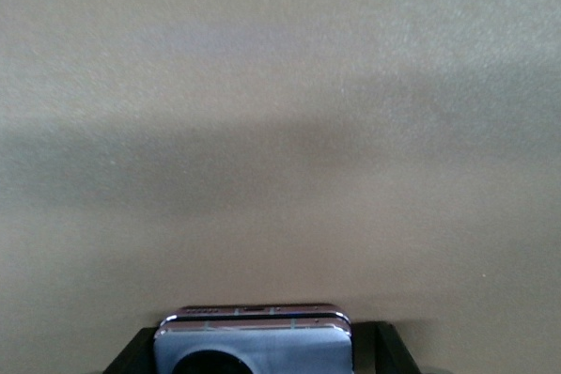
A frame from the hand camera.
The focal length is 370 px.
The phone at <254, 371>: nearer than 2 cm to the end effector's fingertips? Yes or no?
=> no
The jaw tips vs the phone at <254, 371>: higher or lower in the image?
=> higher
